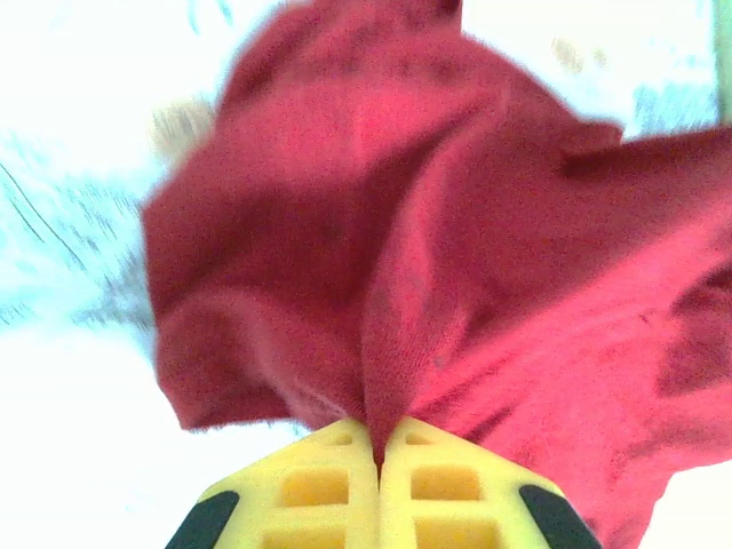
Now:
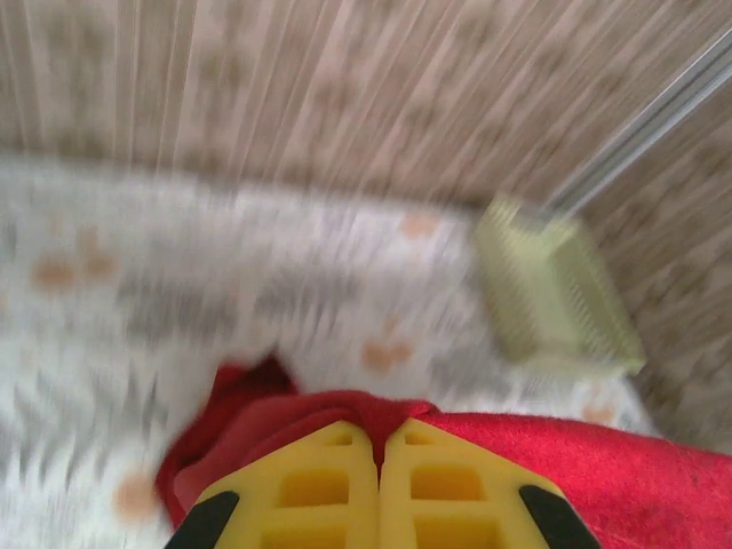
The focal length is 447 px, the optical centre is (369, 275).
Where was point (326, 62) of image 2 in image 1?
out of view
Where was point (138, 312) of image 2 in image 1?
out of view
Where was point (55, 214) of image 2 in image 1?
out of view
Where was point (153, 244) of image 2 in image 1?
out of view
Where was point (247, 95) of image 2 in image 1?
out of view
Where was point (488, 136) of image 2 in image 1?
out of view
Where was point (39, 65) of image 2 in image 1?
out of view
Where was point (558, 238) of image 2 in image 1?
out of view
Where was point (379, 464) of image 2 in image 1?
on the gripper
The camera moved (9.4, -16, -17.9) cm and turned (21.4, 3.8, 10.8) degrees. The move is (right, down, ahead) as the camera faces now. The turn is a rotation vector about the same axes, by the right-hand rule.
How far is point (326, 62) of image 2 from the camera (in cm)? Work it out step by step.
In image 1: out of view, so can't triangulate
Estimated depth ≈ 53.2 cm
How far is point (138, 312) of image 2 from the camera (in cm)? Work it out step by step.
In image 1: out of view, so can't triangulate
Estimated depth ≈ 46.6 cm
